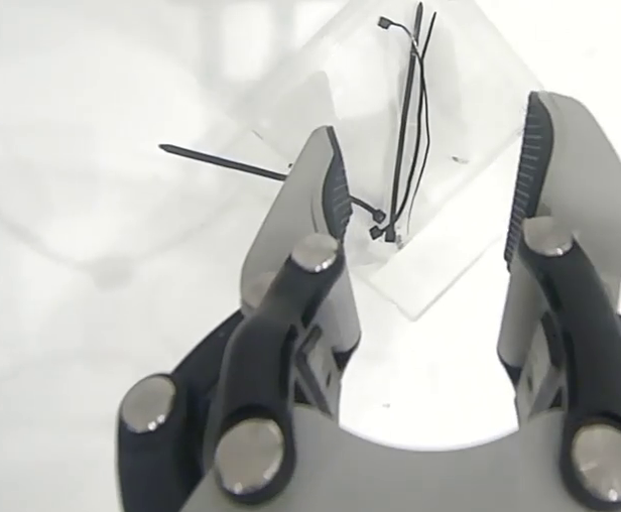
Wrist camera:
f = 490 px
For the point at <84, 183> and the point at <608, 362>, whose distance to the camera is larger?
The point at <84, 183>.
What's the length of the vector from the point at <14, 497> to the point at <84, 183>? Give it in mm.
162 mm.
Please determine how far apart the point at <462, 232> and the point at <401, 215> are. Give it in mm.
30 mm.
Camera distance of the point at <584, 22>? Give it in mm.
167 mm.
